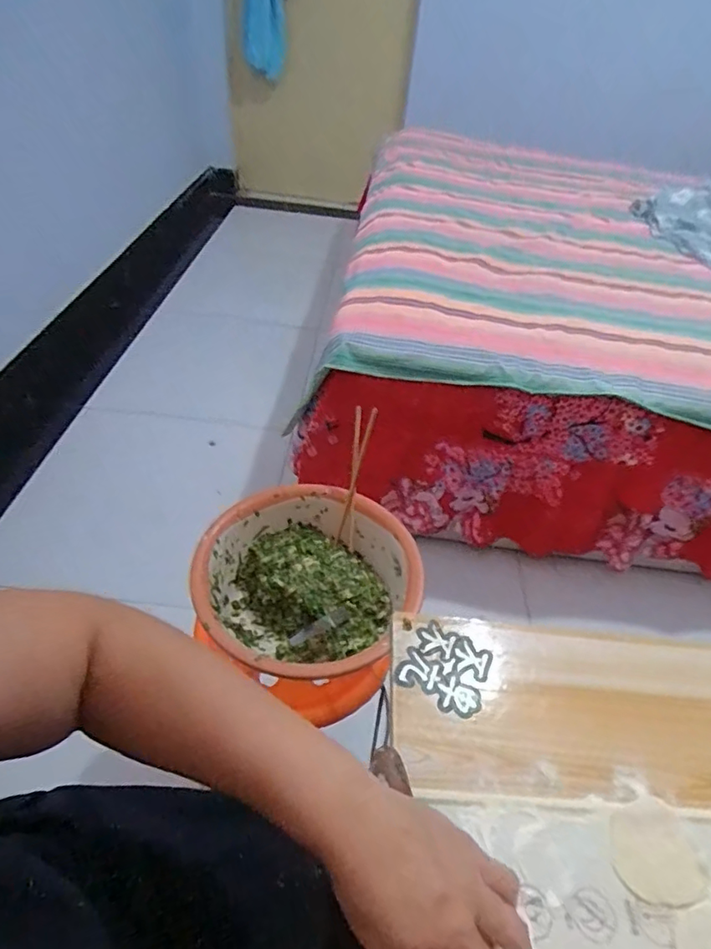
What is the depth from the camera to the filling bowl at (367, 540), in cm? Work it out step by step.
Edge pixels: (188, 583), (424, 583)
Physical size across the line of sight: about 32.6 cm
Size in the image = 424 - 188 = 236 px
Focal length: about 540 px
Distance = focal length * physical size / size in the image = 540 * 32.6 / 236 = 74.6 cm
